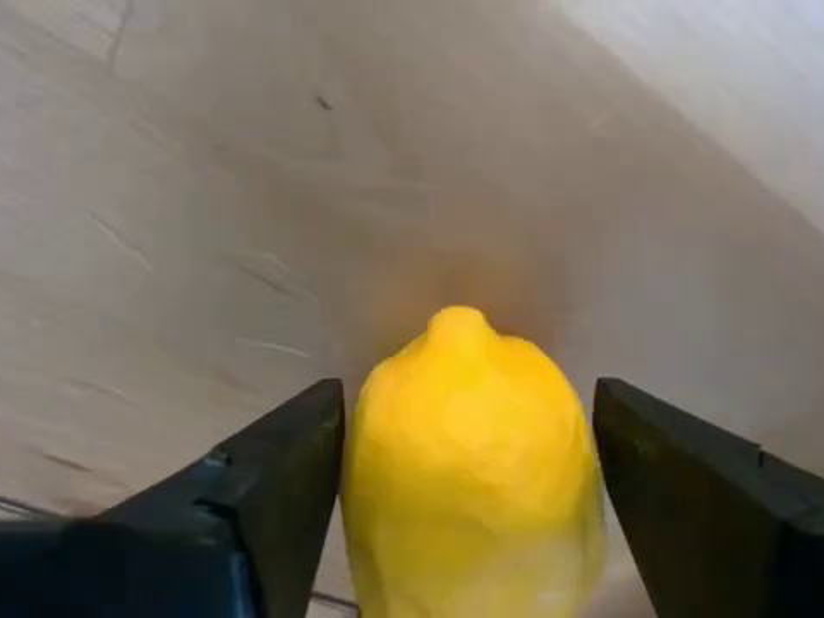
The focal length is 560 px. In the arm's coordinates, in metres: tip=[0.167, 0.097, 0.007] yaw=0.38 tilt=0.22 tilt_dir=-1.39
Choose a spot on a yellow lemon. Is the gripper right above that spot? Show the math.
Yellow lemon: at (471, 500)
Spot straight below the gripper: (481, 403)
Gap right in the image ~ -0.002 m
Gap up in the image ~ 0.007 m, after correcting for the viewing angle (in raw pixels, the point is below the landing spot)
Image right, in the arm's axes = (cos(yaw), sin(yaw)) = (cos(0.38), sin(0.38)) = (0.929, 0.371)
Image up, in the arm's axes = (-sin(yaw), cos(yaw)) = (-0.371, 0.929)
Move = gap right * image right + gap up * image up = -0.002 * (0.929, 0.371) + 0.007 * (-0.371, 0.929) = (-0.004, 0.006) m
New position = tip + move = (0.167, 0.097) + (-0.004, 0.006) = (0.163, 0.103) m
Distance to move = sqrt((-0.004)**2 + 0.006**2) = 0.007 m
Lined up (within 0.02 m)? 0.007 < 0.02, so yes
